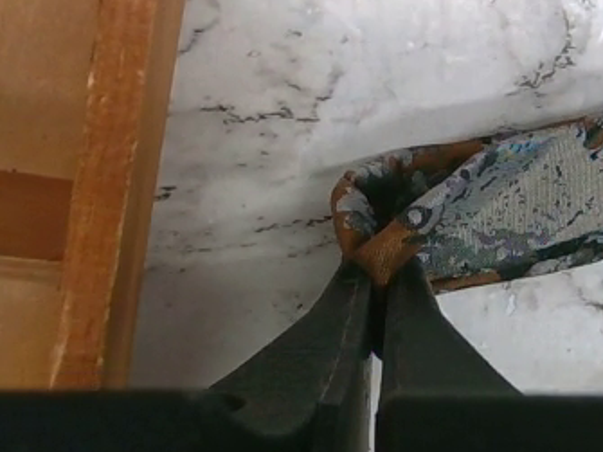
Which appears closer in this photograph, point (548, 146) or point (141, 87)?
point (141, 87)

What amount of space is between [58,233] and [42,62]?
0.042 meters

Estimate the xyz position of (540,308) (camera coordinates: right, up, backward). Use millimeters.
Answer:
(57, -20, -162)

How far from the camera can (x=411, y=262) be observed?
0.136 m

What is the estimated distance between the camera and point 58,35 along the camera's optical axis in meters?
0.136

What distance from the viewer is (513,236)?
5.65 inches

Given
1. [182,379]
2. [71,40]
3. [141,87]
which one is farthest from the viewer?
[182,379]

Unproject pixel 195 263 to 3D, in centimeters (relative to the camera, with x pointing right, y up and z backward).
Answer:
(-2.1, -0.8, -15.2)

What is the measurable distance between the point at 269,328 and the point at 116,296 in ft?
0.179

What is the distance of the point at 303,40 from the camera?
142mm

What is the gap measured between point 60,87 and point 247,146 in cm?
3.6

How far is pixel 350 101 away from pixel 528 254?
0.163 ft

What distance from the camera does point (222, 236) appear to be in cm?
15.1

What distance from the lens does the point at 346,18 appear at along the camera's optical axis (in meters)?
0.142

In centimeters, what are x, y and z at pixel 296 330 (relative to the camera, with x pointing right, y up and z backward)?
(0.0, -1.5, -10.4)

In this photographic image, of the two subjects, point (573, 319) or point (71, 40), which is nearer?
point (71, 40)

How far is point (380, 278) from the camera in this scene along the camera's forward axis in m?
0.129

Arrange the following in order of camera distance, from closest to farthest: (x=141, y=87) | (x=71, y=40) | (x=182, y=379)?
(x=141, y=87) → (x=71, y=40) → (x=182, y=379)

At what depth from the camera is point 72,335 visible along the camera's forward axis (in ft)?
0.337

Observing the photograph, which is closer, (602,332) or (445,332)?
(445,332)

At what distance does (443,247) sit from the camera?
0.142m

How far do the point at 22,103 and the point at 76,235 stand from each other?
5.1 centimetres

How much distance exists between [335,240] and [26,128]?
6.4 centimetres
